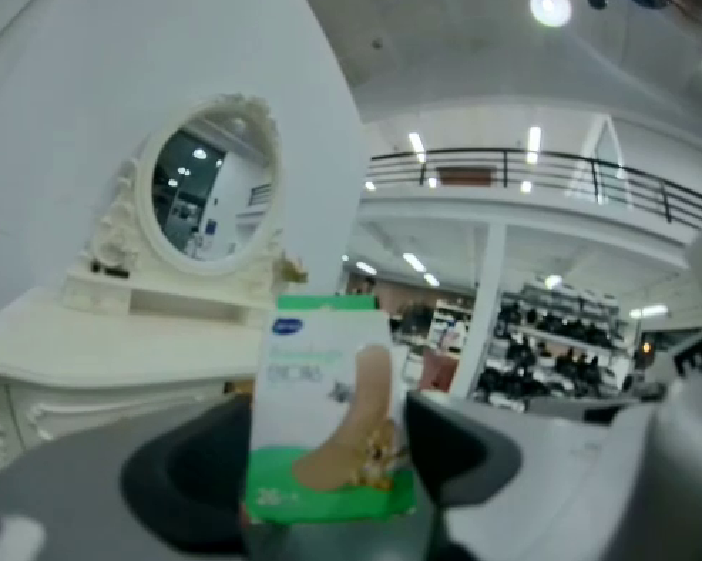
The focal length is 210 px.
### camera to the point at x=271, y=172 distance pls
806 millimetres

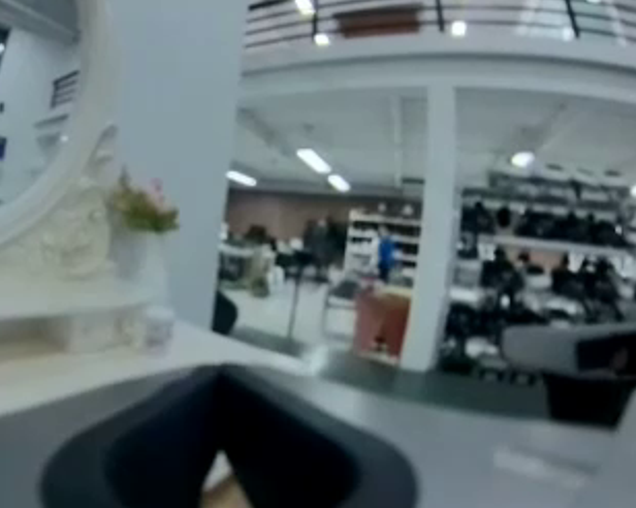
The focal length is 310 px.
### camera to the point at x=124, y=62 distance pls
481 millimetres

